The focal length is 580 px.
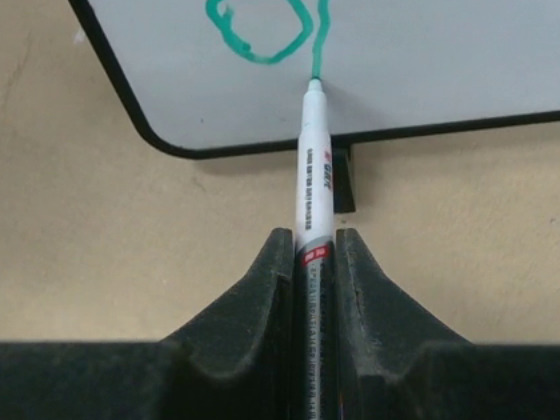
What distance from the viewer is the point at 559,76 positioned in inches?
7.86

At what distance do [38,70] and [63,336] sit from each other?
0.12 metres

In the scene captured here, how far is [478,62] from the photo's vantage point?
0.20 meters

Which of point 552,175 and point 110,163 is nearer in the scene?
point 552,175

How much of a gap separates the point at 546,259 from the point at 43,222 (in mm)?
217

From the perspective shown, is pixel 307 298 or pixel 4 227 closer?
pixel 307 298

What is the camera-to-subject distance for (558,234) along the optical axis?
23.0cm

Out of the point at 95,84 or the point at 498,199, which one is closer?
the point at 498,199

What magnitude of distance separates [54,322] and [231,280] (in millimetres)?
81

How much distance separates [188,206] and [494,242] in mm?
130

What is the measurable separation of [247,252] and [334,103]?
0.08 metres

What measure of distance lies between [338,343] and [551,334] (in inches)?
6.19

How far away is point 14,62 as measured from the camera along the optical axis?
0.27 m

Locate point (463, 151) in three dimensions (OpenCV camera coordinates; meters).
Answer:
(0.077, -0.025, 0.238)

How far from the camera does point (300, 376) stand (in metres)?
0.11

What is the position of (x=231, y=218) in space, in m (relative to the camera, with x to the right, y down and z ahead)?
(-0.020, 0.003, 0.252)

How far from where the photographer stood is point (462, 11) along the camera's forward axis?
0.18 meters

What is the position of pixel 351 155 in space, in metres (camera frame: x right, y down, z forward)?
(0.029, -0.022, 0.235)

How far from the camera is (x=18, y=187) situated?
0.27m

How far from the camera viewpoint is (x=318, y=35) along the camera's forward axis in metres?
0.19

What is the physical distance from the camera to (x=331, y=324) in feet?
0.38

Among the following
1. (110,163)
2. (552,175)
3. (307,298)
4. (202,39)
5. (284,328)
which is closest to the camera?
(284,328)

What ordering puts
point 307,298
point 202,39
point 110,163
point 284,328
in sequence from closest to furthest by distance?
point 284,328 → point 307,298 → point 202,39 → point 110,163
